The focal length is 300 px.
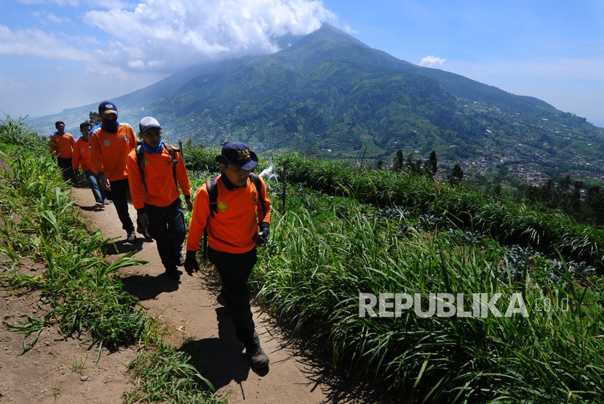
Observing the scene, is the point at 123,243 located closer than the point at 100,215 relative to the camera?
Yes

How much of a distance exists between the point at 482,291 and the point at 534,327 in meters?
0.42

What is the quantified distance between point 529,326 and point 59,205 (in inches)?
222

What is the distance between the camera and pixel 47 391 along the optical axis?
2.18 meters

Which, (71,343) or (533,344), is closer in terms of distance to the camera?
(533,344)

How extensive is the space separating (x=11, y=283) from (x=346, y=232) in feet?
11.7

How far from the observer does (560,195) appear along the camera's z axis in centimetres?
2056

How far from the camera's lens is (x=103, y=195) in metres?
7.12

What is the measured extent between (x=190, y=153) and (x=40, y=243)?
11357 millimetres

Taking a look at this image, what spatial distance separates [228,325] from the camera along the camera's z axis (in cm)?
362

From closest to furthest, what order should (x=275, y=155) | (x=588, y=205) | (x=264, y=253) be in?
1. (x=264, y=253)
2. (x=275, y=155)
3. (x=588, y=205)

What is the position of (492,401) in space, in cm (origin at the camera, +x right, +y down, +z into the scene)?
(119, 124, 190)

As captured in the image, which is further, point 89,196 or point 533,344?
point 89,196

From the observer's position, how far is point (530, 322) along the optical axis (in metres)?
2.29

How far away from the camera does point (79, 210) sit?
604 cm

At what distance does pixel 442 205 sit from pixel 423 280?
20.7 feet

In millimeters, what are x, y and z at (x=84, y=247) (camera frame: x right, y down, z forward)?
(-2622, 549, 3678)

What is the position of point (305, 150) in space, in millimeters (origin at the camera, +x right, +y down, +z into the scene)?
(135, -2145, 12562)

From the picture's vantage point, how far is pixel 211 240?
10.2ft

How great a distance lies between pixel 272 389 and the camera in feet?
9.24

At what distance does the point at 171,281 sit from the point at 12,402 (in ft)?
7.72

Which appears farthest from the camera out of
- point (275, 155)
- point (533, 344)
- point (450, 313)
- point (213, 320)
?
point (275, 155)

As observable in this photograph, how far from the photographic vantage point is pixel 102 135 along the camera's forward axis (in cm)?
488
